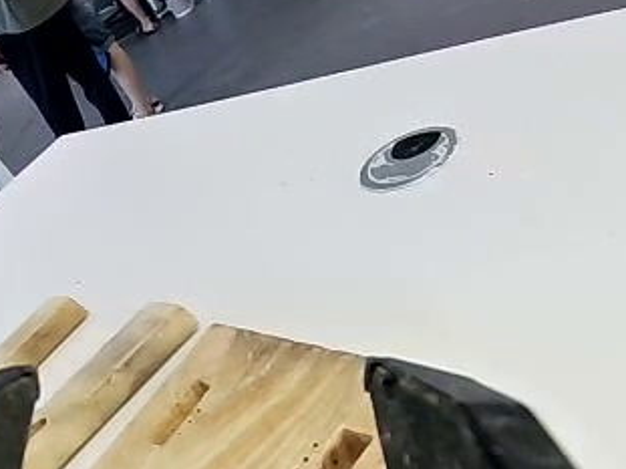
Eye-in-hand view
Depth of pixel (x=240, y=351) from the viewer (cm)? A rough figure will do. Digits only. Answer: 28
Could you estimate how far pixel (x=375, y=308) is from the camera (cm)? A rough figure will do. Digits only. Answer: 30
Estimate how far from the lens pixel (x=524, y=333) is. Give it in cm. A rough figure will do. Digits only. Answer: 25
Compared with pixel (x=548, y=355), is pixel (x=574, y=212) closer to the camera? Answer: no
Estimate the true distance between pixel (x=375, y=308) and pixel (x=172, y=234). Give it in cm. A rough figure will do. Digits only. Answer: 22
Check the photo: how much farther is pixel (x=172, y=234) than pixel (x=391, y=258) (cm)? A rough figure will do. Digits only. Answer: 14
